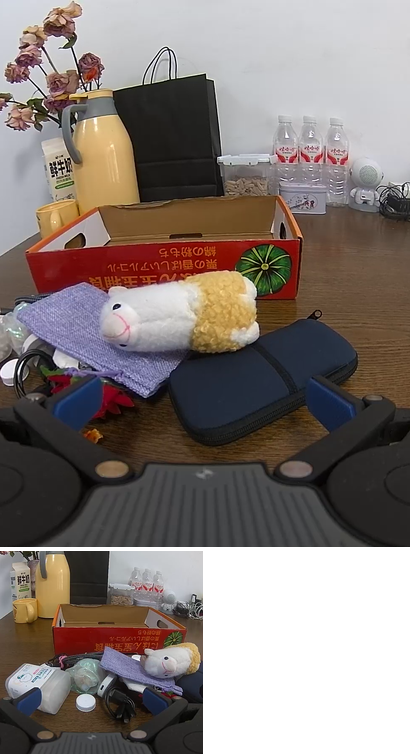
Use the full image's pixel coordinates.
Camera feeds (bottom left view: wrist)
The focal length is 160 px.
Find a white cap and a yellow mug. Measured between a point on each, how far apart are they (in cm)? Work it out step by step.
White cap: pixel (86, 703), depth ≈ 22.3 cm
Yellow mug: pixel (25, 610), depth ≈ 51.8 cm
Difference in the image plane ≈ 31.4 cm
Depth difference = 51.8 - 22.3 = 29.5 cm
Total distance = √(difference in the image plane² + depth difference²) = √(31.4² + 29.5²) = 43.1 cm
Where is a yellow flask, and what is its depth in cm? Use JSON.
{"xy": [53, 579], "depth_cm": 52.9}
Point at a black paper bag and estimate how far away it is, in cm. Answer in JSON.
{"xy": [87, 573], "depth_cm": 66.0}
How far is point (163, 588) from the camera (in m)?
0.808
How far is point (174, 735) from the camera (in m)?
0.054
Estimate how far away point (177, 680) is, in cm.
25.2
